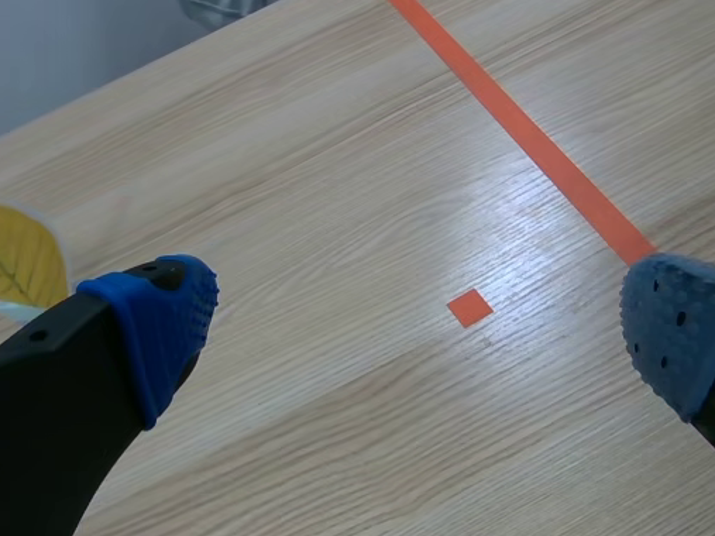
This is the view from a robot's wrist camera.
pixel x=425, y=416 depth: 0.30 m.
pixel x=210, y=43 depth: 0.54 m.
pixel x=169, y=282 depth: 0.10 m.
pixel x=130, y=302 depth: 0.09 m.
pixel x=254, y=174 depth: 0.43 m.
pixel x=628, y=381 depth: 0.28 m.
